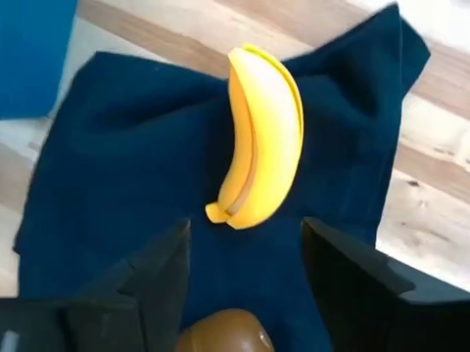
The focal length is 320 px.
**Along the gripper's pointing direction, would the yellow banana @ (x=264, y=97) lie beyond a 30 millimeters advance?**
yes

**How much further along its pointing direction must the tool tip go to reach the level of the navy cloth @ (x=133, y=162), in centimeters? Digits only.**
7.3

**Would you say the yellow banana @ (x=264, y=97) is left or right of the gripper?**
right

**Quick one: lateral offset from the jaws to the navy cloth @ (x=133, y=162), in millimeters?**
59 to the left

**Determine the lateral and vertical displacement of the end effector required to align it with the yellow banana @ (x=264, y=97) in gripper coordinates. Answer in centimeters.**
1.0 to the right and 3.8 up

